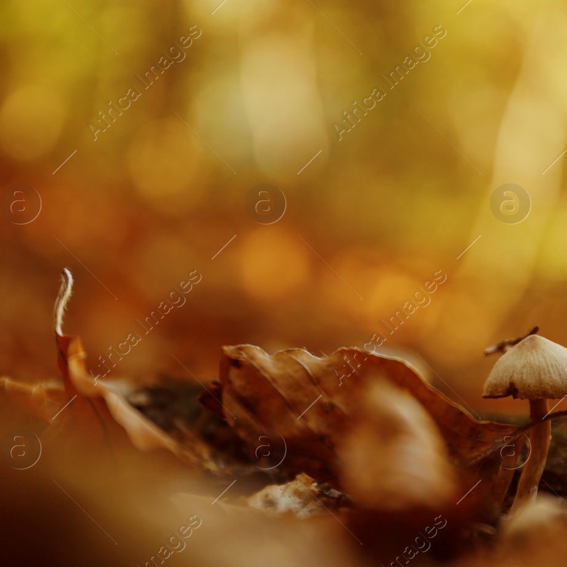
Estimate the distance between the camera and the mushroom stem.
=> 14.5 centimetres
Say the depth of the mushroom seen at <536, 387>.
=> 13.5 centimetres
camera to the curled leaf tip distance pls
=> 15.4 centimetres
depth of the curled dry leaf seen at <330, 406>
=> 13.8 centimetres
Please compare the spot at <92, 537> and the spot at <507, 168> and say which is nearer to the camera.
=> the spot at <92, 537>
Let me check the distance from the curled leaf tip seen at <63, 299> to the mushroom stem seen at <534, 455>.
=> 10.7 centimetres
How far is the mushroom seen at <536, 387> to the curled dry leaf seen at <330, 406>?
=> 4.0 centimetres
